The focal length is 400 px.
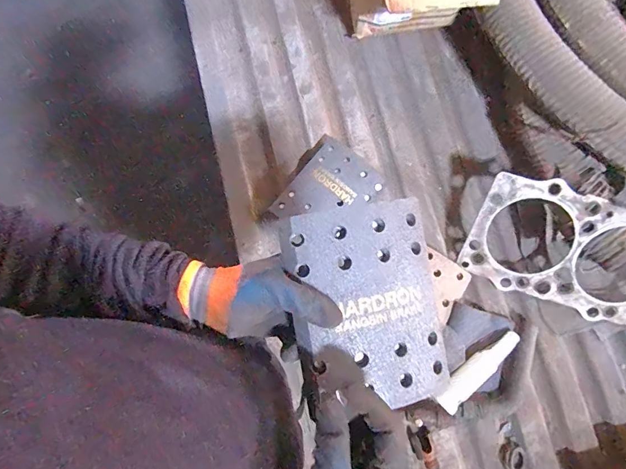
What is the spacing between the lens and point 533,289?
2.604 feet

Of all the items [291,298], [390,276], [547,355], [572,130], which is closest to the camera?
[291,298]

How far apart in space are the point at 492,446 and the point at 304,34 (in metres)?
0.93

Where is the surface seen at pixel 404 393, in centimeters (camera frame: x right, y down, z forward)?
(8.9, 15.5, 40.2)

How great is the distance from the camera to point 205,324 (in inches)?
15.52

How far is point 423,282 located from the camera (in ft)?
1.38

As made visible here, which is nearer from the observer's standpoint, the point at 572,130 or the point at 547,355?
the point at 572,130

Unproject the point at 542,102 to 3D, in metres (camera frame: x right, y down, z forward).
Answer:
(0.418, -0.243, 0.748)

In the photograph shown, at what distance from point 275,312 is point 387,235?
0.13 metres

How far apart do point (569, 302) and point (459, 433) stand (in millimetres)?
324

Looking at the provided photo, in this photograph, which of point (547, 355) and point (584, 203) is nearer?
point (584, 203)

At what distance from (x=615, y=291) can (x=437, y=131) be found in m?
0.46

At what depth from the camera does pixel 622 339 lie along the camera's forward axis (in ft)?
2.64

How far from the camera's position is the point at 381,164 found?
834mm

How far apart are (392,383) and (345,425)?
87mm

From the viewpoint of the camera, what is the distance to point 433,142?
85.4 centimetres

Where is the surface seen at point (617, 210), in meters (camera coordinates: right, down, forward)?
(0.536, -0.043, 0.731)

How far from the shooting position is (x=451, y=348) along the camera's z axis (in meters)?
0.74

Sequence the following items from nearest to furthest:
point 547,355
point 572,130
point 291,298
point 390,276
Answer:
1. point 291,298
2. point 390,276
3. point 572,130
4. point 547,355

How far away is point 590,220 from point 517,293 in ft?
0.62

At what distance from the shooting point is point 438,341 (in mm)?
428

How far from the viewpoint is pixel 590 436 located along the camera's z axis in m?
0.79

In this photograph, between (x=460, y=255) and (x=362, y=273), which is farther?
(x=460, y=255)
